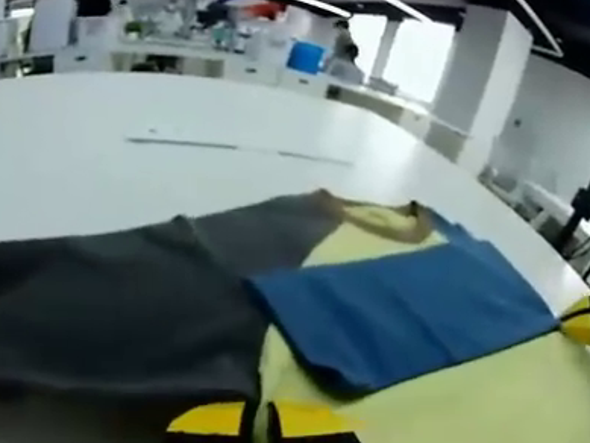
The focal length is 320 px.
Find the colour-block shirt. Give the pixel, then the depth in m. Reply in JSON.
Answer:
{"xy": [137, 302], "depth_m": 0.136}

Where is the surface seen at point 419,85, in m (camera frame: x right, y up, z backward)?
(1.963, 2.153, -4.474)

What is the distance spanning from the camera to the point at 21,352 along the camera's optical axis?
0.278 feet

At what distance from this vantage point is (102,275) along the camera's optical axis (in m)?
0.14

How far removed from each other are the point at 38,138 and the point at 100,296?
0.29 metres

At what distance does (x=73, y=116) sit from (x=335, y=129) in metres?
0.45

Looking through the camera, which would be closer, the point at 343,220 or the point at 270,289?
the point at 270,289

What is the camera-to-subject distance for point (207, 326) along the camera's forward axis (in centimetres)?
13.9

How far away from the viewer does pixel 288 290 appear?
169 mm

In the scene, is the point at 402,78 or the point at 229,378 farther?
the point at 402,78

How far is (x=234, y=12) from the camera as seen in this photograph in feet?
15.63

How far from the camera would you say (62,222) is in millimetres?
178

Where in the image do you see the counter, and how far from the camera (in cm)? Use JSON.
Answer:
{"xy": [31, 166], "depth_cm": 23.0}

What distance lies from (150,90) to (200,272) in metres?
0.55

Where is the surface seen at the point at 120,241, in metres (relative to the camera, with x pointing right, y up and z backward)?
(-0.100, -0.010, -0.167)

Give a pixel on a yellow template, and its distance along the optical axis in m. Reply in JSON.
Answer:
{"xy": [487, 439], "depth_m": 0.122}

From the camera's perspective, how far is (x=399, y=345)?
0.528 ft

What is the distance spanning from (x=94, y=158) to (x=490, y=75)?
412.0 centimetres

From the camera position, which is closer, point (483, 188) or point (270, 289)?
point (270, 289)

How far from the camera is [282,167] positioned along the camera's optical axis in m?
0.35
